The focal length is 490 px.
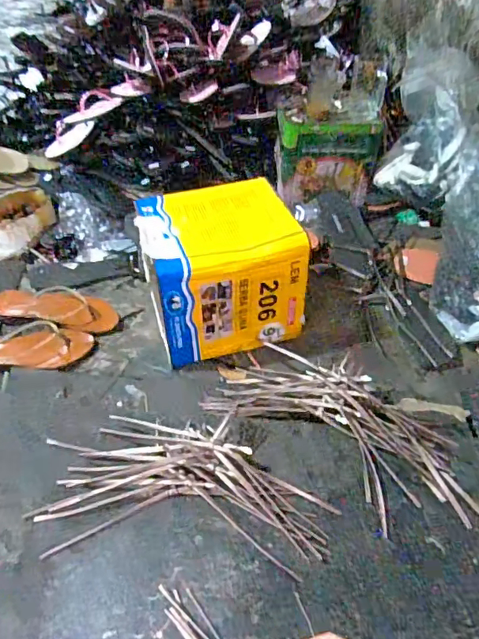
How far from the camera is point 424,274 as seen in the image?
1107mm

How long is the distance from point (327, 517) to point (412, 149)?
0.95 metres

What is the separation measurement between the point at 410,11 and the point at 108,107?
0.99m

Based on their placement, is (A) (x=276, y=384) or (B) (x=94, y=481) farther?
(A) (x=276, y=384)

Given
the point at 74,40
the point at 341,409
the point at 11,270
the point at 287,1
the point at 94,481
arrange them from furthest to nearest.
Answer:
the point at 287,1 > the point at 74,40 > the point at 11,270 > the point at 341,409 > the point at 94,481

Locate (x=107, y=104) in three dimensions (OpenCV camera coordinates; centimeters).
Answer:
(-34.6, -55.9, 127.4)

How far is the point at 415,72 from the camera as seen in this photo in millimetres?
1286

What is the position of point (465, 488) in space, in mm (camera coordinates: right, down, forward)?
(315, 237, 704)

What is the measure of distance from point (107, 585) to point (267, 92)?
3.905 feet

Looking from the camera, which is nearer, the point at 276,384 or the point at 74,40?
the point at 276,384

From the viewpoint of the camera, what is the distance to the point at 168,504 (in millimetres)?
665

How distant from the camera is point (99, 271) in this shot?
3.628 ft

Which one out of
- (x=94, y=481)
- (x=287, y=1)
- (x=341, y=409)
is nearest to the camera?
(x=94, y=481)

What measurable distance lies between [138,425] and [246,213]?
39.9cm

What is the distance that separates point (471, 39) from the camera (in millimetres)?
1244

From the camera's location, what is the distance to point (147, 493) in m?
0.67

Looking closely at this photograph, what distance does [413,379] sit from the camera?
0.91 meters

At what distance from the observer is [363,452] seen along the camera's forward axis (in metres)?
0.73

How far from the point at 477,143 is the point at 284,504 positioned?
91.3cm

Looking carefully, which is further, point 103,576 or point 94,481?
point 94,481

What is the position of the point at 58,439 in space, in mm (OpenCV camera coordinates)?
(-281, 186, 747)

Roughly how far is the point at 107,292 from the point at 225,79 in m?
0.65

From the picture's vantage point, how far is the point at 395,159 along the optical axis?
49.75 inches
